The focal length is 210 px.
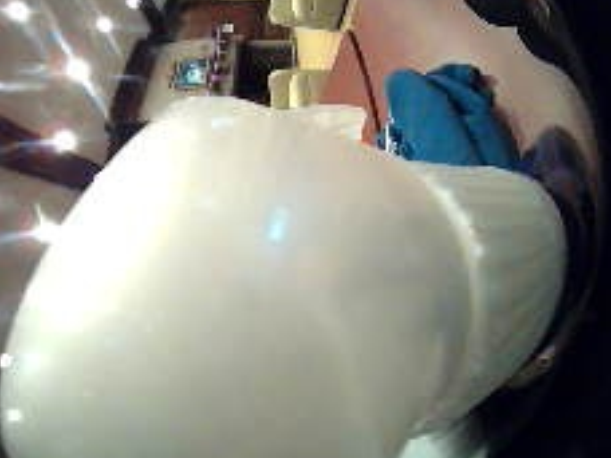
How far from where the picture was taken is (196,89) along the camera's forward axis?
3023mm

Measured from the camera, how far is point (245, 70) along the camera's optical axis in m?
3.285

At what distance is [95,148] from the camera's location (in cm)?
238.4

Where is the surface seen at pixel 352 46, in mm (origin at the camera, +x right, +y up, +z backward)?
(181, 533, -486)

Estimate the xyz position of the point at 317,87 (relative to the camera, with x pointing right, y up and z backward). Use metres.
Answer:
(0.174, 1.265, -1.629)

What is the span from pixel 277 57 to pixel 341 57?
13.414 ft

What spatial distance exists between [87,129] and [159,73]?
77.88 inches

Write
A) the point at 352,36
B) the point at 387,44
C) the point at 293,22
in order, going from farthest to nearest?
the point at 293,22 > the point at 352,36 > the point at 387,44

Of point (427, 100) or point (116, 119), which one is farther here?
point (116, 119)

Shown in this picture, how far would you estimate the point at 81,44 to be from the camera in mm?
1183

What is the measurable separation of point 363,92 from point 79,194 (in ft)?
14.731

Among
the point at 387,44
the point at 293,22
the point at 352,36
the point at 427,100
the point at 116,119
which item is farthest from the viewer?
the point at 116,119

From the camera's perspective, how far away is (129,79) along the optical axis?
2.600 m

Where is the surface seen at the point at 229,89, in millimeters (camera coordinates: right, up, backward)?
(-1317, 2601, -3112)

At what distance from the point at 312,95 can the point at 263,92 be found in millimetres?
2489

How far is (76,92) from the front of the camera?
5.117 feet

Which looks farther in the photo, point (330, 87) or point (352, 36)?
point (330, 87)

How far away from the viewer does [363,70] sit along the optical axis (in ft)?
1.556

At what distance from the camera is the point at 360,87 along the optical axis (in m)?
0.500

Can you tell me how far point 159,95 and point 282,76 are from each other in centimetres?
321.4

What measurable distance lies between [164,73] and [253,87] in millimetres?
2003

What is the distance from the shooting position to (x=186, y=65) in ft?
9.348

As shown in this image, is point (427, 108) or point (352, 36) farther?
point (352, 36)
